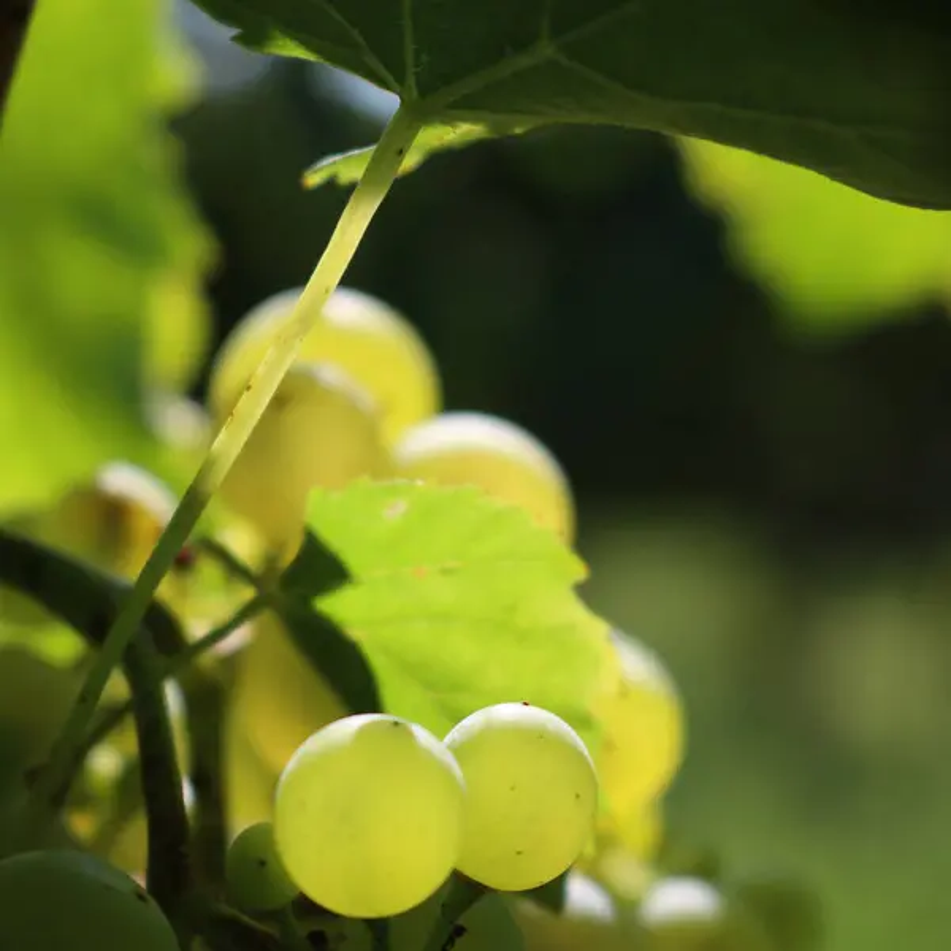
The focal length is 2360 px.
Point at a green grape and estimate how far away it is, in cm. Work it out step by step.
Pixel: (344, 347)
Edge pixels: (229, 338), (435, 368)
Size in the image = √((435 - 229)² + (368 - 338)²) = 208 px
Real size ≈ 1.9 cm
Distance from the camera = focal length × real size / size in the image = 2360 × 1.9 / 208 = 21.6 cm
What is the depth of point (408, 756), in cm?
13.0
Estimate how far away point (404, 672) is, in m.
0.161
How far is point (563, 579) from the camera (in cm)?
16.1
